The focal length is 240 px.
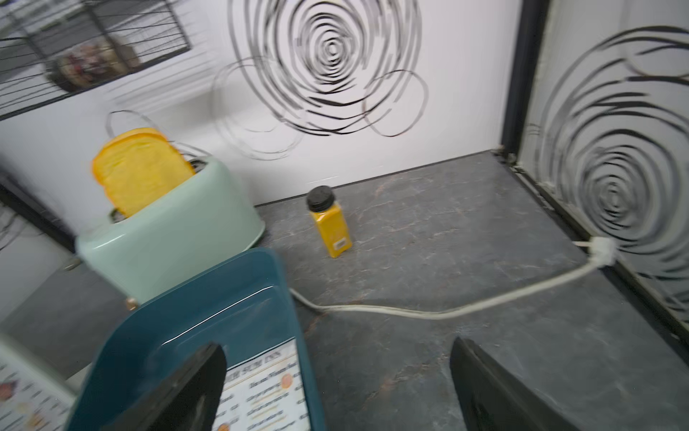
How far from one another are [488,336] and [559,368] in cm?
5.7

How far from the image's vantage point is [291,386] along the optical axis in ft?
0.88

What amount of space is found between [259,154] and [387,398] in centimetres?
49.1

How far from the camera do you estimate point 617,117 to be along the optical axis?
0.29 metres

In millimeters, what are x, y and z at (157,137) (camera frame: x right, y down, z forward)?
(-265, -106, 354)

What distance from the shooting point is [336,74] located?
0.47m

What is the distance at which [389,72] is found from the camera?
1.488ft

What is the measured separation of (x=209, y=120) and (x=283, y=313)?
16.72 inches

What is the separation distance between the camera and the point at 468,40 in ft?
1.35

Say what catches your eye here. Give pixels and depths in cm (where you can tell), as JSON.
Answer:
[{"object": "white cord", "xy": [447, 314]}, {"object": "dark teal bin", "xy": [208, 317], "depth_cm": 37.1}]

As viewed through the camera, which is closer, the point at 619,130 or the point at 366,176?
the point at 619,130

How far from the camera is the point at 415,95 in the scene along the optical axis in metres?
0.47

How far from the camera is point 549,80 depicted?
0.39 meters

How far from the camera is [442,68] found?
0.44 metres

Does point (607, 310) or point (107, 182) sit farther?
point (107, 182)

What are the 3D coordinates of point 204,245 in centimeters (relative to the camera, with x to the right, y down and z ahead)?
(-21.5, 4.6, 38.7)

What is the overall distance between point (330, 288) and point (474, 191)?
0.957 ft

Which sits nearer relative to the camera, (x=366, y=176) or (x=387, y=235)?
(x=387, y=235)
